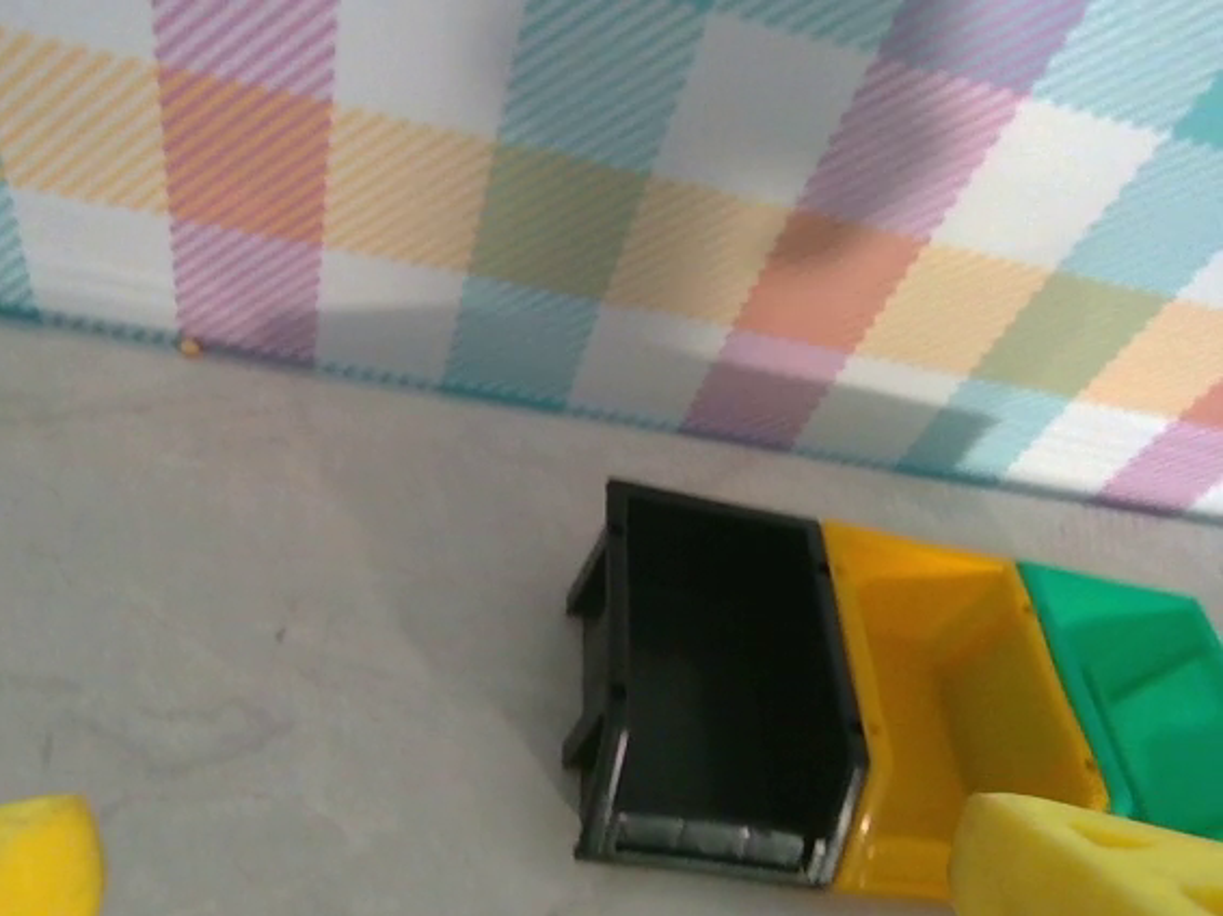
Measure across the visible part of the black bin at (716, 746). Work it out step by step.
Real size ≈ 18.0 cm
Edges: (696, 867), (738, 509)
Size in the image = √((738 − 696)² + (867 − 509)²) = 360 px
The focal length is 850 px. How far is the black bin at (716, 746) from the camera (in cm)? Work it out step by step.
Depth = focal length × real size ÷ size in the image = 850 × 18.0 ÷ 360 = 42.5 cm
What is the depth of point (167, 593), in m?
0.430
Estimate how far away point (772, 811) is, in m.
0.425
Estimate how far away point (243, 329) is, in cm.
54.9
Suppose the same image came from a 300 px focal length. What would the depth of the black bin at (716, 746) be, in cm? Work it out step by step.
Depth = focal length × real size ÷ size in the image = 300 × 18.0 ÷ 360 = 15.0 cm
